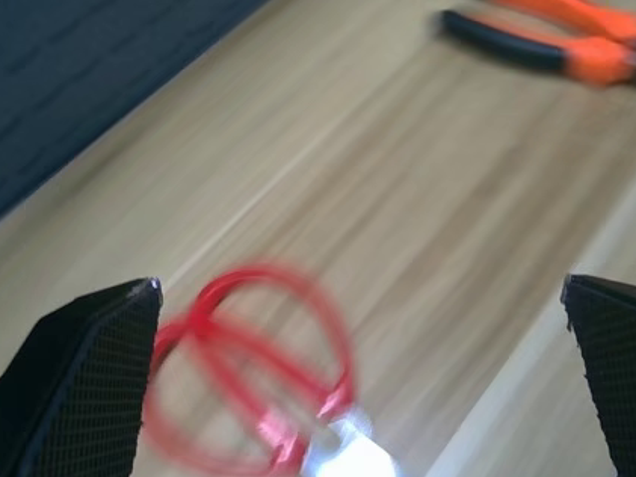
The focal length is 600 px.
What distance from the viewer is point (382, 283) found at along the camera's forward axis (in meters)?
0.26

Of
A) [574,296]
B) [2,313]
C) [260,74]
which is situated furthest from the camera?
[260,74]

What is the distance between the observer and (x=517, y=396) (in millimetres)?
233

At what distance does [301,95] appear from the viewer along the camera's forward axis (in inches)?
12.62

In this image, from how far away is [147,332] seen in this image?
0.10m

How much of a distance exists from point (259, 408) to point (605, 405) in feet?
0.56

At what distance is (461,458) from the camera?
0.734 ft

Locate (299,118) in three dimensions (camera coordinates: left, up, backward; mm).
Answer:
(9, 63, -313)

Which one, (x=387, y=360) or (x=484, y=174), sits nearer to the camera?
(x=387, y=360)

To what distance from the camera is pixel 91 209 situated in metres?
0.30

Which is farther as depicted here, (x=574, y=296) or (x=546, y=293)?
(x=546, y=293)

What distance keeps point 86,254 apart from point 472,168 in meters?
0.19

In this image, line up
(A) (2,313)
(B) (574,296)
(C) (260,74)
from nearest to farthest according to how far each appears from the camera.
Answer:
(B) (574,296), (A) (2,313), (C) (260,74)

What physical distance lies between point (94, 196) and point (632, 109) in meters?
0.28

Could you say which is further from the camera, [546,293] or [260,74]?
[260,74]

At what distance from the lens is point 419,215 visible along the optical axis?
0.911 ft

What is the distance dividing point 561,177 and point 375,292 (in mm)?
105

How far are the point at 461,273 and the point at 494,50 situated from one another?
13.5 cm

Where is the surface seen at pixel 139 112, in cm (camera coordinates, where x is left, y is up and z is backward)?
(9.8, 7.0, -32.8)

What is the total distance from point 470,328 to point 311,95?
5.92 inches

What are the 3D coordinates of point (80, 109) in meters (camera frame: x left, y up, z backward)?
(0.123, 0.067, -0.307)

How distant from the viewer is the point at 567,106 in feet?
0.98

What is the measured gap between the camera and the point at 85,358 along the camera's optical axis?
0.07 metres
